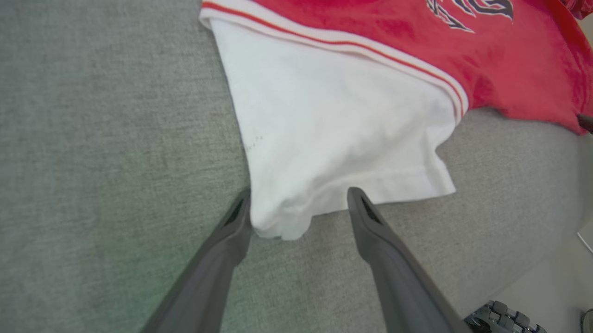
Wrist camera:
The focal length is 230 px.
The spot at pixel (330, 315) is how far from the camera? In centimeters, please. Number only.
10.3
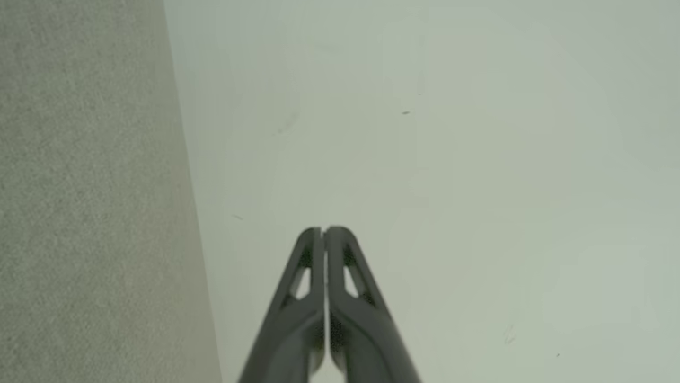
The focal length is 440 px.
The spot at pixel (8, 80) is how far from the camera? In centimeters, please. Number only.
15.4
